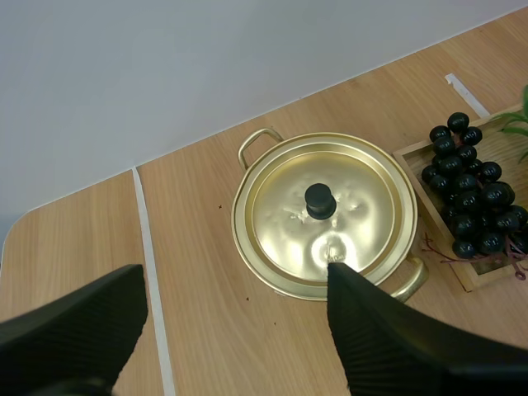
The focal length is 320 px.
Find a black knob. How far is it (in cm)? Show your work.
Pixel: (320, 200)
Edge pixels: (306, 208), (332, 195)
Size in pixels = sqrt((332 - 306)**2 + (208 - 195)**2) = 29 px
Real size ~ 2.5 cm
Distance = focal length * real size / size in pixels = 320 * 2.5 / 29 = 27.6 cm
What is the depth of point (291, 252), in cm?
29.0
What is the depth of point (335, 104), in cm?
44.2
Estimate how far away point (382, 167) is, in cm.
30.5
